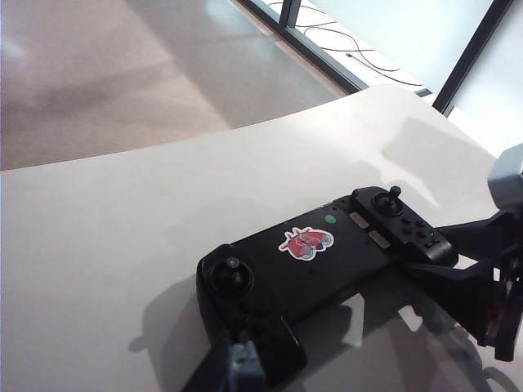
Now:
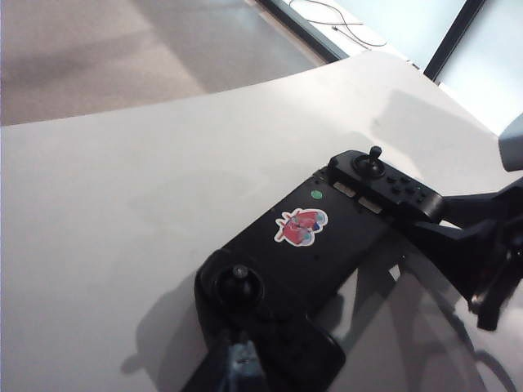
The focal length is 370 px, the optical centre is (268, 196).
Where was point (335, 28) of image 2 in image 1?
[349, 55]
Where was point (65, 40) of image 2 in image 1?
[92, 72]
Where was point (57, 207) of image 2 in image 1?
[92, 238]
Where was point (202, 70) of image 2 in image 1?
[220, 98]
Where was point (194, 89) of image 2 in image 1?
[212, 116]
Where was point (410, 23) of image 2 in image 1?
[422, 49]
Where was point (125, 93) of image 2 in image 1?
[147, 121]
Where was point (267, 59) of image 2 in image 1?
[283, 86]
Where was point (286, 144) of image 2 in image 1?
[300, 175]
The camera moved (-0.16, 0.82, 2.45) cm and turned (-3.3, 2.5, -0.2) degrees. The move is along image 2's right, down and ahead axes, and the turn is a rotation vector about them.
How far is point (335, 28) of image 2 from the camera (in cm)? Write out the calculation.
Same point in image 1: (349, 55)
Lens distortion: small
Without the rotation = (349, 55) rotated by (3.3, -2.5, 0.2) degrees = (334, 32)
Shift in y = 32 - 28 = 4 px, too small to triangulate
Depth by eye ~ 207.1 cm
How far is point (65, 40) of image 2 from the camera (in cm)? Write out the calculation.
Same point in image 1: (92, 72)
Lens distortion: small
Without the rotation = (92, 72) rotated by (3.3, -2.5, 0.2) degrees = (68, 44)
Shift in y = 44 - 40 = 4 px, too small to triangulate
Depth by eye ~ 151.6 cm
